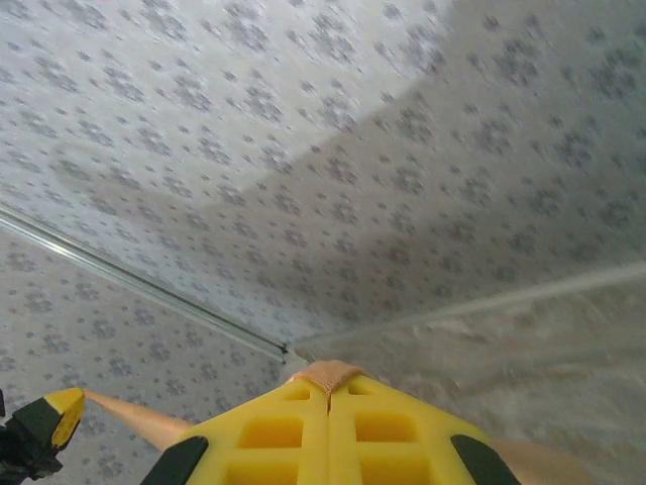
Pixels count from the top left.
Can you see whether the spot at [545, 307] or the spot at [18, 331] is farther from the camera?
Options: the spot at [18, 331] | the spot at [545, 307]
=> the spot at [18, 331]
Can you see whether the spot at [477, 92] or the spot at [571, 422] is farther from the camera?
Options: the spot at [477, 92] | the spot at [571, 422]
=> the spot at [571, 422]
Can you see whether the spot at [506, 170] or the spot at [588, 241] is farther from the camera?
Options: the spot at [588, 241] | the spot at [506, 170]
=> the spot at [588, 241]
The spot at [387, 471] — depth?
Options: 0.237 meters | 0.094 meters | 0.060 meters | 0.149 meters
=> 0.060 meters
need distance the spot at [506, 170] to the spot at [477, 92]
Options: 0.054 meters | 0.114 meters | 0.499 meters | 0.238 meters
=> 0.114 meters
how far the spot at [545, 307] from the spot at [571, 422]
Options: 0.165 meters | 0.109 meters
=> 0.165 meters
